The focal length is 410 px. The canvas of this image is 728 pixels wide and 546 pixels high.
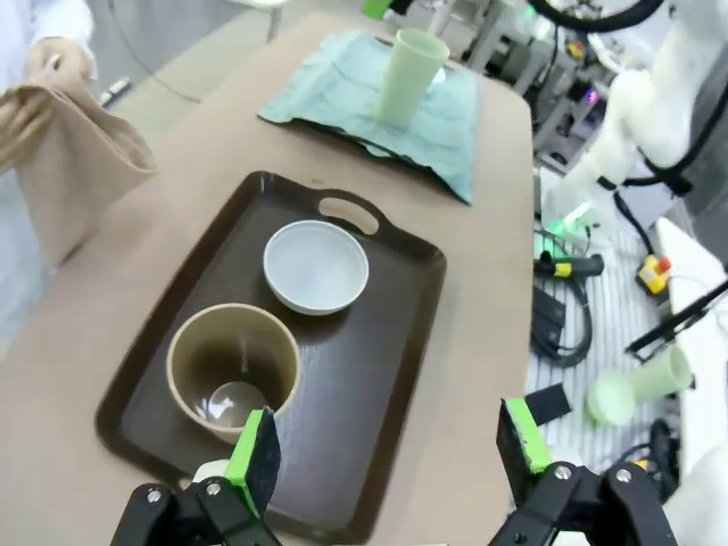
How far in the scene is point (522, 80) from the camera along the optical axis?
2.025m

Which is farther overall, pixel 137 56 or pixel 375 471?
pixel 137 56

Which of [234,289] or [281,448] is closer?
[281,448]

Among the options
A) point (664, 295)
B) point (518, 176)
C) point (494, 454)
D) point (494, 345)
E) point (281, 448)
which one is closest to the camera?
point (281, 448)

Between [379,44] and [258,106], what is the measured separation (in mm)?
372

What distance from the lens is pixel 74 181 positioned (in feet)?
1.139

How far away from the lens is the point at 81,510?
0.941 feet

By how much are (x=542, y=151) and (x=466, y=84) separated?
2.046 m

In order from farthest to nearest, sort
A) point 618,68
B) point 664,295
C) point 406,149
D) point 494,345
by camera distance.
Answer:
point 618,68 → point 664,295 → point 406,149 → point 494,345

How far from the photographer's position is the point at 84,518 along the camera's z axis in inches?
11.18

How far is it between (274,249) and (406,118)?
373mm

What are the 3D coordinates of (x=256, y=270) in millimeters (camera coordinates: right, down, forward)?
(-125, -12, 473)

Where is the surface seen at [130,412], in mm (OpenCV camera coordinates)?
(-232, 132, 353)

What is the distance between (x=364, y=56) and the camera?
78.2 cm

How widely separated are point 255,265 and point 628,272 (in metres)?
0.939

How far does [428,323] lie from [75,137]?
1.409ft

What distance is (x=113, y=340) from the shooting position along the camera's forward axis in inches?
15.13

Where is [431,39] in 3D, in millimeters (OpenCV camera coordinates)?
(110, -389, 584)

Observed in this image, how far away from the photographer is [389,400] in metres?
0.438

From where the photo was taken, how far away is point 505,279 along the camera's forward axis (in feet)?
1.918

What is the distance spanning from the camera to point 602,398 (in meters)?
0.648

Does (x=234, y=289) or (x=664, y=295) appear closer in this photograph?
(x=234, y=289)

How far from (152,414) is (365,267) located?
27.4cm
